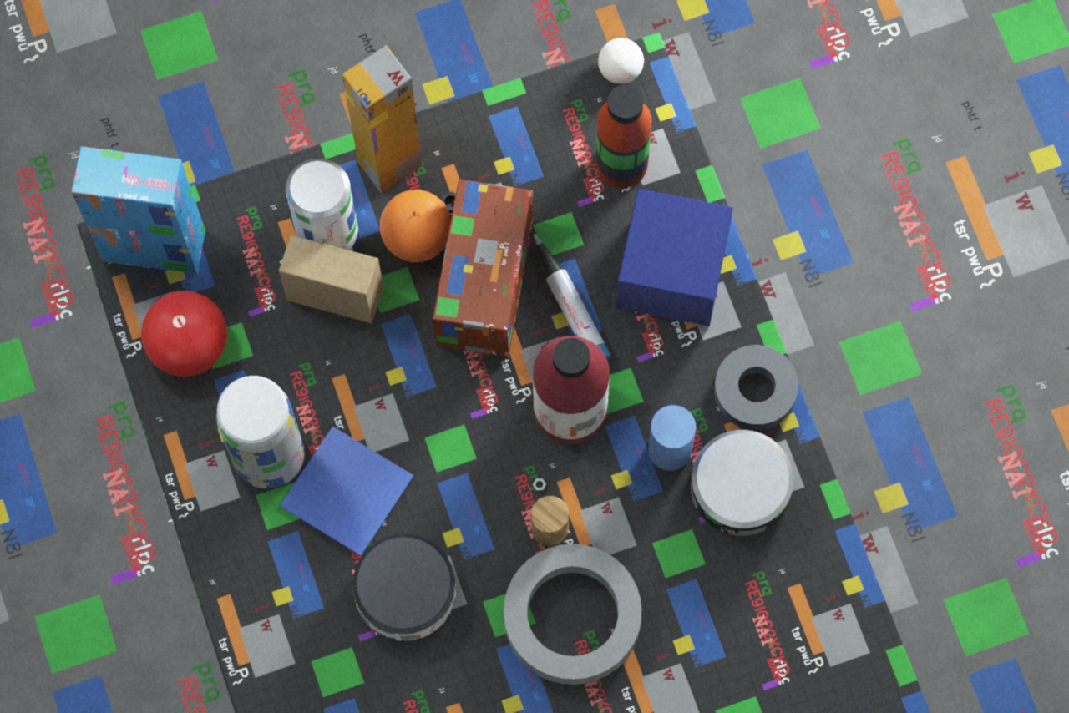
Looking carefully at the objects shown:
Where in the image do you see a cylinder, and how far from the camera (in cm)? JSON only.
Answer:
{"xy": [549, 521], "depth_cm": 235.5}

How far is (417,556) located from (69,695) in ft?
3.129

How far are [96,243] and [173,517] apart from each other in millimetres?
244

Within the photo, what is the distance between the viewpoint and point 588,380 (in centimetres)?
230.8

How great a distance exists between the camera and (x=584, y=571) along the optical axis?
7.804 feet

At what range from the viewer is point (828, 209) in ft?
11.000

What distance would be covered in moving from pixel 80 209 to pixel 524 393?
16.01 inches

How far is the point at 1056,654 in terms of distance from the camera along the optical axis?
10.473 ft

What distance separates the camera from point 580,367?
2.284m

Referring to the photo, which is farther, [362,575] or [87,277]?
[87,277]

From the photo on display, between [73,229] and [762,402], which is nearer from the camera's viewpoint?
[762,402]

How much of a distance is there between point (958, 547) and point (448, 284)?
1.045m

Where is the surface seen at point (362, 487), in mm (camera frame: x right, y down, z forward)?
(-146, 111, 2410)

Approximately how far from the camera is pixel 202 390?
2439 mm

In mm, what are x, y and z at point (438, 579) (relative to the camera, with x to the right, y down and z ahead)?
(-79, 185, 2352)

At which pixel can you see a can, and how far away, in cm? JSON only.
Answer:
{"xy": [322, 204], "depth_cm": 234.6}

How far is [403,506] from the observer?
2.407m

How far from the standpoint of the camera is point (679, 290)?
2.387m
